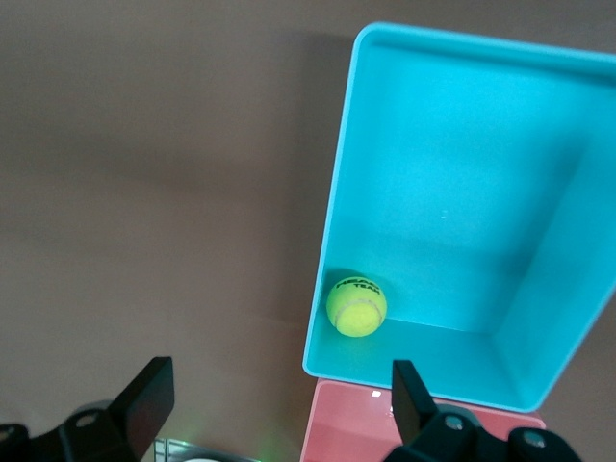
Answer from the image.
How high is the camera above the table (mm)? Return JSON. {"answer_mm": 359}
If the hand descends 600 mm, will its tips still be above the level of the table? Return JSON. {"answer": false}
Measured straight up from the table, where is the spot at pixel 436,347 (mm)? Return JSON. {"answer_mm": 29}
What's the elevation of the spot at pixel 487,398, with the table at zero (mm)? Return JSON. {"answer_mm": 83}
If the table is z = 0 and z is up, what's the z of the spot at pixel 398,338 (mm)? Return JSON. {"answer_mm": 24}
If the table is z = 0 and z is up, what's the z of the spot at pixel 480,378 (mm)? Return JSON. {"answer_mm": 61}
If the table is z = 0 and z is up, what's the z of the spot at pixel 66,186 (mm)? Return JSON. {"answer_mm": 0}
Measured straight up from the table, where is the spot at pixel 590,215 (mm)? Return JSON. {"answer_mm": 28}
